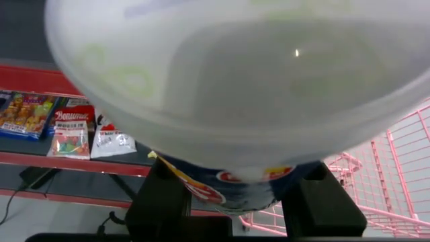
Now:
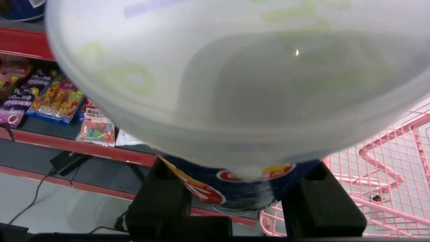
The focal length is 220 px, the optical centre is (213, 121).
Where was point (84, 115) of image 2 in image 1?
[55, 129]
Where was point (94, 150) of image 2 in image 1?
[68, 164]
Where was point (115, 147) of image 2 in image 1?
[90, 160]
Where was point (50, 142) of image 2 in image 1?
[19, 160]
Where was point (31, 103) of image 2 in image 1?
out of view
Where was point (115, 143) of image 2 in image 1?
[90, 156]
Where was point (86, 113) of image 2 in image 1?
[56, 127]
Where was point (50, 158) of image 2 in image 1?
[19, 172]
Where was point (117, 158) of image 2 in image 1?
[93, 170]
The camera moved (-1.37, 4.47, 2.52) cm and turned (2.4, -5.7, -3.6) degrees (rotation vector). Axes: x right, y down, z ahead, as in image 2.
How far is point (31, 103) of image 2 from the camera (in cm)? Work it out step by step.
Same point in image 1: out of view, so can't triangulate
Depth ≈ 72.5 cm
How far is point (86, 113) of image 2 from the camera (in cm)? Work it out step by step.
Same point in image 1: (56, 127)
Lens distortion: small
Corrected for the turn = (56, 127) rotated by (-2.4, 5.7, 3.6) degrees = (86, 127)
Parallax in y = 127 - 113 = 14 px
Pixels from centre = 127 - 121 = 6 px
Depth = (focal length × move down - pixels from centre × move ahead) / parallax = (220 × 4.47 - 6 × 2.52) / 14 = (983.4 - 15.12) / 14 = 968.28 / 14 = 69.2 cm
